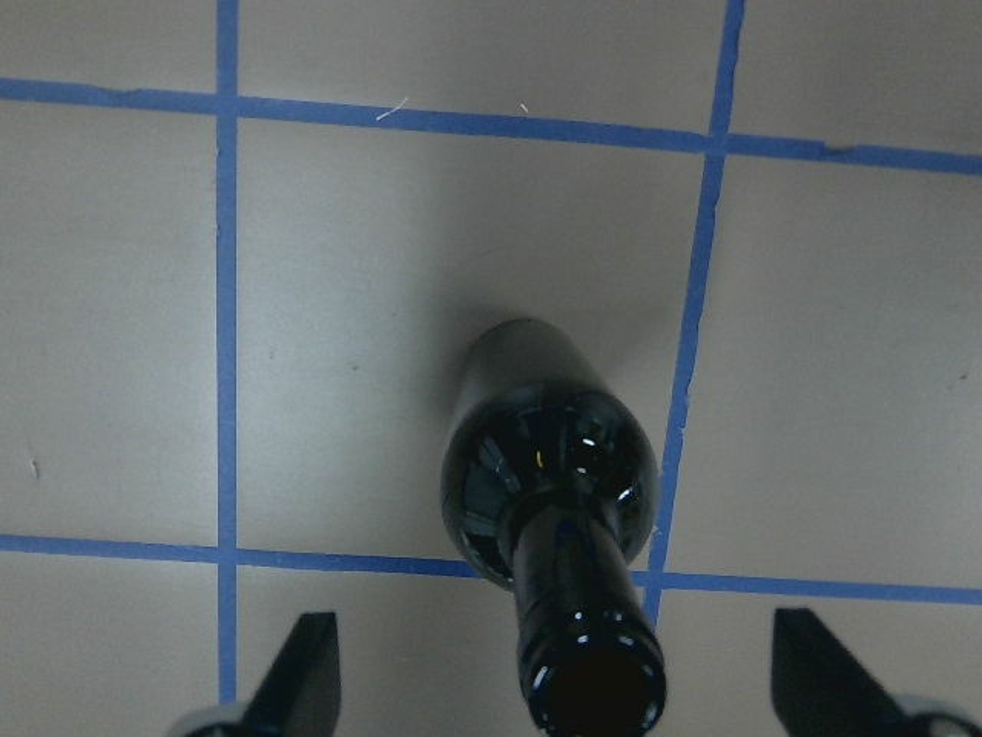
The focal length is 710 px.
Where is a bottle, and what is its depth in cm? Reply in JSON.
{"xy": [550, 479], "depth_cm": 20.5}
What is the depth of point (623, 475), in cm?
21.5
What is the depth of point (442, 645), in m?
0.41
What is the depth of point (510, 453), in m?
0.22
